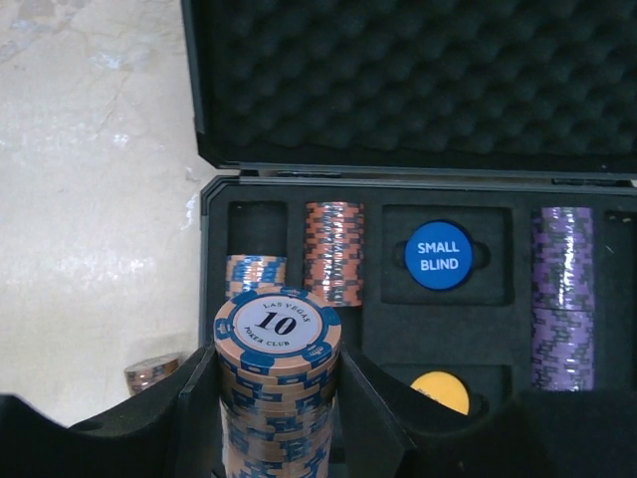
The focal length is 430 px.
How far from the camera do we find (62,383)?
31.8 centimetres

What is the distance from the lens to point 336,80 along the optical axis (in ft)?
0.878

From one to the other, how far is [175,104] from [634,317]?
1.260 feet

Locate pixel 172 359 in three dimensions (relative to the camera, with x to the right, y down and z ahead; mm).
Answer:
(-105, 87, 303)

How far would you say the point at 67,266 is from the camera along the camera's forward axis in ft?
1.055

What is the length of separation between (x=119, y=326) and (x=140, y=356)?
28 mm

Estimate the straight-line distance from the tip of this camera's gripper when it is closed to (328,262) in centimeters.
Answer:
13.3

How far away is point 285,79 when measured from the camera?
0.265 m

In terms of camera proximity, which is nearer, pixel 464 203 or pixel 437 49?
pixel 437 49

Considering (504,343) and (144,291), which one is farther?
(144,291)

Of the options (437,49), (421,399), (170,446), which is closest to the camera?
(170,446)

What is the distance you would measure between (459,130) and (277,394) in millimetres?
235

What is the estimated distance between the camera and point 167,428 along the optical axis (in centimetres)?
6.8

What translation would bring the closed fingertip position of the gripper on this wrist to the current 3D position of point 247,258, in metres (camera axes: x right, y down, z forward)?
(-0.032, -0.026, 0.124)

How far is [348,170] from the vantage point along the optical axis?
29.1 centimetres

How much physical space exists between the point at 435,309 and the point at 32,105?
1.119 feet

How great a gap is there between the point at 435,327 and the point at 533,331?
0.067 meters

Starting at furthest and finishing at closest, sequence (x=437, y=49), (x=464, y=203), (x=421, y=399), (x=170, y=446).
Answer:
1. (x=464, y=203)
2. (x=437, y=49)
3. (x=421, y=399)
4. (x=170, y=446)

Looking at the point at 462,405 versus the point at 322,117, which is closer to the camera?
the point at 322,117

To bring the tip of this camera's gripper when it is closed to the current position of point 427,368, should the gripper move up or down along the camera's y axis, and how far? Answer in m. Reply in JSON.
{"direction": "down", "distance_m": 0.054}

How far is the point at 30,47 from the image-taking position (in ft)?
1.063

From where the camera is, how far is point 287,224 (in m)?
0.291

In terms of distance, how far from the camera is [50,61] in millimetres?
325

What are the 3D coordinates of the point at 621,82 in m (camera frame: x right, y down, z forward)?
(0.189, -0.098, 0.283)

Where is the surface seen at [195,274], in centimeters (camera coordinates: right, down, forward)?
(-9.7, 2.8, 33.2)

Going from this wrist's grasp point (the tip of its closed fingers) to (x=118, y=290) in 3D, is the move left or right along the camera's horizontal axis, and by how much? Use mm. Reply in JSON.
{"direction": "left", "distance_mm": 143}

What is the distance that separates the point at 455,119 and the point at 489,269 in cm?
10.7
